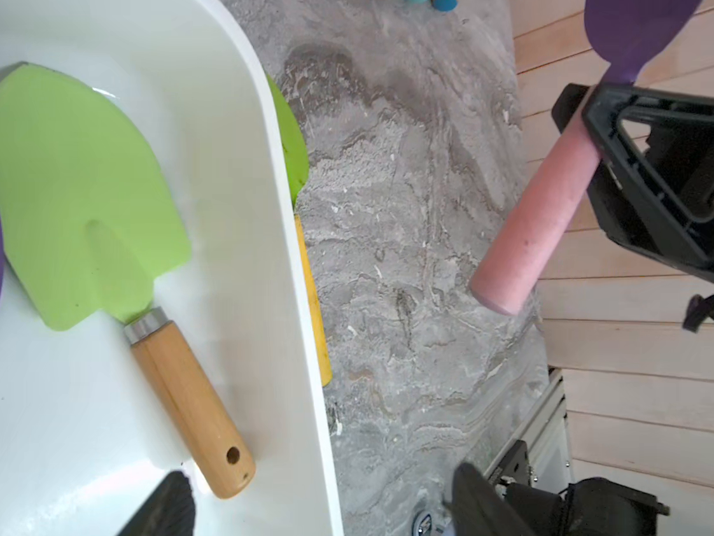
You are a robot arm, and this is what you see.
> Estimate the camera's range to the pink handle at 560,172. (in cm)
17.2 centimeters
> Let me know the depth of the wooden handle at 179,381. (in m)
0.188 meters
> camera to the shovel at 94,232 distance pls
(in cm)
18.0 centimeters
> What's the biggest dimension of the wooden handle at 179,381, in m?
0.079 meters
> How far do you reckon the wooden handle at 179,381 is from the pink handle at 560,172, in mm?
180 millimeters
